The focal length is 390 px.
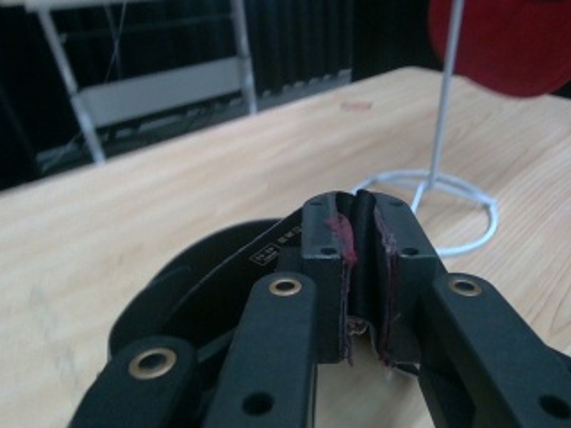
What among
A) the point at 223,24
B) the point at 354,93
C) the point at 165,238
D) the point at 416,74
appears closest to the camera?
the point at 165,238

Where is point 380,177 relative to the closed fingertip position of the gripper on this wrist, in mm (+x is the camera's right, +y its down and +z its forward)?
(83, -46, 292)

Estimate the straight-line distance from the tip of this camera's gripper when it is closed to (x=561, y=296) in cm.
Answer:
23.4

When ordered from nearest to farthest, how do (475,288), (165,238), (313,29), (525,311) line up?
(475,288) < (525,311) < (165,238) < (313,29)

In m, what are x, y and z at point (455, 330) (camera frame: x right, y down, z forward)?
(0.028, 0.019, 0.060)

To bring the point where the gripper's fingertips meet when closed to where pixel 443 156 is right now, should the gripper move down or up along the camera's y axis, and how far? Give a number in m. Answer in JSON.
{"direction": "up", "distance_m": 0.076}

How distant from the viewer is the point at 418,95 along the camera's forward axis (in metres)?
0.632

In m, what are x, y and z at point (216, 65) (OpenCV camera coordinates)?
(-0.313, -0.688, 1.816)

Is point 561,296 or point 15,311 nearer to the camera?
point 561,296

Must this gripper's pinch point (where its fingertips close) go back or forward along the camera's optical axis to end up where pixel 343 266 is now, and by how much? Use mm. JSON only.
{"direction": "back", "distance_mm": 30}

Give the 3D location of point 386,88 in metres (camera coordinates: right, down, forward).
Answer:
(0.178, -0.222, 0.671)

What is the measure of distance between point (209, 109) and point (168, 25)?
53.0 cm

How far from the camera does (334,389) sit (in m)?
0.218

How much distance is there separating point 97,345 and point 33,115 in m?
1.994

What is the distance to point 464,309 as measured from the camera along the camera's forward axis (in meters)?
0.064

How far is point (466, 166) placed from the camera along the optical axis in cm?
42.0

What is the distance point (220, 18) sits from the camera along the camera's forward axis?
2082 millimetres

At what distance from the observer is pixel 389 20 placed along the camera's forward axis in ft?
4.958

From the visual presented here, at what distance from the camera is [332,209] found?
0.103 meters

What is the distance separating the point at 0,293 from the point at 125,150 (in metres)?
1.799

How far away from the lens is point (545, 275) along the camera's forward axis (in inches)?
10.81

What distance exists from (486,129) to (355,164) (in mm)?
207

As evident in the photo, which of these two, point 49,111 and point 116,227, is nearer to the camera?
point 116,227

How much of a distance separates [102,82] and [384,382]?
196.6 cm

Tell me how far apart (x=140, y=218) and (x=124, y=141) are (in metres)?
1.874

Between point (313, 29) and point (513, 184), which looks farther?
point (313, 29)

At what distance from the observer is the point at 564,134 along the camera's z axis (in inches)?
18.59
